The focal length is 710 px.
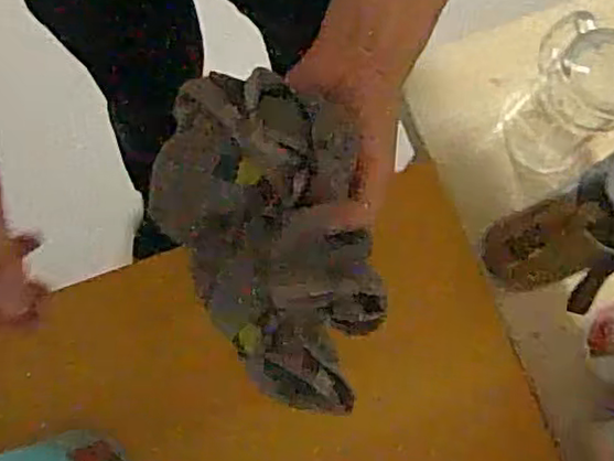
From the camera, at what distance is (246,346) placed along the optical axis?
0.411m

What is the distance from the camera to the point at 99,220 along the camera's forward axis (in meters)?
1.221

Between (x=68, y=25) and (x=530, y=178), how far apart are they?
20.36 inches

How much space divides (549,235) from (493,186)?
0.144 metres

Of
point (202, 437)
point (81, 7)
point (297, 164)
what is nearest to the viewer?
point (297, 164)

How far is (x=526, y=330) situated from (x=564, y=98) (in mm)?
202

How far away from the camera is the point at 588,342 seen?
1.979 feet

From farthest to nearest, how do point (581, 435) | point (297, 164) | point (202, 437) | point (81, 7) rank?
point (81, 7), point (202, 437), point (581, 435), point (297, 164)

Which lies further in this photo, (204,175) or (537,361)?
(537,361)

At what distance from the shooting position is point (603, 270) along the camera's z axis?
1.673 ft

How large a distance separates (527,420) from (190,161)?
1.227 feet

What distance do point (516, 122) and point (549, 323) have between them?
19.0 cm

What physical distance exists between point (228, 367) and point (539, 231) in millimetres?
317

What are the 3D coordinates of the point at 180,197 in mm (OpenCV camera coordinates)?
(-78, -20, 431)

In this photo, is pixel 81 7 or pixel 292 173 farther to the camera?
pixel 81 7

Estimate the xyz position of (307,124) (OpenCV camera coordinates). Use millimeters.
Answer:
(0, -60, 399)

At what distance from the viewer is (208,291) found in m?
0.421

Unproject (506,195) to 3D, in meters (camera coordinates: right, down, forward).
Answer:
(0.187, -0.033, 0.676)

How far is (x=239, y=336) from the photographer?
0.411 meters

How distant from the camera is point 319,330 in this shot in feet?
1.341

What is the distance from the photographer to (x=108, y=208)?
123.2 cm

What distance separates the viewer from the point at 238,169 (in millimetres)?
412

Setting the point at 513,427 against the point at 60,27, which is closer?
the point at 513,427
